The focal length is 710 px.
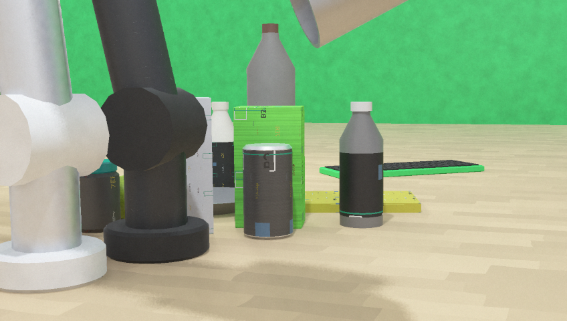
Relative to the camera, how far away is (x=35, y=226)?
2.334 ft

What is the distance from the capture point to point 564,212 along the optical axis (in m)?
1.10

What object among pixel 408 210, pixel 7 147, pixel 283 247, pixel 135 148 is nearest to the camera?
pixel 7 147

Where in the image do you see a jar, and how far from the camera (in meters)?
[99, 198], 0.978 meters

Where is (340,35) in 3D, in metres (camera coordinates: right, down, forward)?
(0.041, -0.091, 0.517)

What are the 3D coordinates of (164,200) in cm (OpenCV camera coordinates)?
(-13.8, 4.7, 82.7)

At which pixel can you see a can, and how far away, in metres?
(267, 190), 0.919 metres

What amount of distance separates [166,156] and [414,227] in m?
0.39

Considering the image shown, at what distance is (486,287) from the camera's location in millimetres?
699

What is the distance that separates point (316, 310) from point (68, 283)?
0.25 meters

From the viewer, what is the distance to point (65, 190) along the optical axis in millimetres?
722

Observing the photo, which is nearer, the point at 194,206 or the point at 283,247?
the point at 283,247

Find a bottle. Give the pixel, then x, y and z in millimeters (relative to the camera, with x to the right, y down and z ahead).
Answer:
(361,170), at (108, 14, 992)

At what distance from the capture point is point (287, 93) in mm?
1264

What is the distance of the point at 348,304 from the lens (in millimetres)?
650

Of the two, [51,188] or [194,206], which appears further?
[194,206]

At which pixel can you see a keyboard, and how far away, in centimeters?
[416, 168], 159.3 centimeters

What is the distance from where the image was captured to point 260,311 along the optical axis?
2.070ft

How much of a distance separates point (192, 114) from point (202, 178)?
0.13 meters

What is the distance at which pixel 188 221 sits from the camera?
874 mm

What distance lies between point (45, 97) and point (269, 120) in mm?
356
